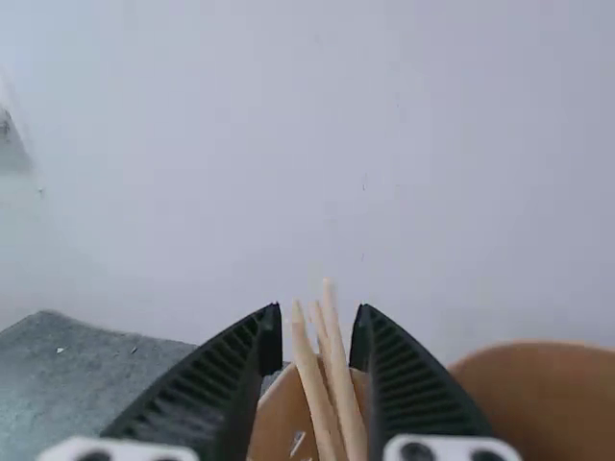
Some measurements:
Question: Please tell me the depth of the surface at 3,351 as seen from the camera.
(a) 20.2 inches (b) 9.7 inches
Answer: (a)

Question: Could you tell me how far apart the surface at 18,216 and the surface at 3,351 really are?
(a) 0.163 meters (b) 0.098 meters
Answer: (a)

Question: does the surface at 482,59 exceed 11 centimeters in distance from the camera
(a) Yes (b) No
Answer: (a)

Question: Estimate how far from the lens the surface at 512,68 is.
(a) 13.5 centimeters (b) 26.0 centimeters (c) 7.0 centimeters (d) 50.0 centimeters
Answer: (b)

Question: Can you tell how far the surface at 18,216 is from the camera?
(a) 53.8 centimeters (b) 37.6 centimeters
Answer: (a)

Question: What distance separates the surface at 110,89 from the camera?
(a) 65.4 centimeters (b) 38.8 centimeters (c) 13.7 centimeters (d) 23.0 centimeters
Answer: (b)

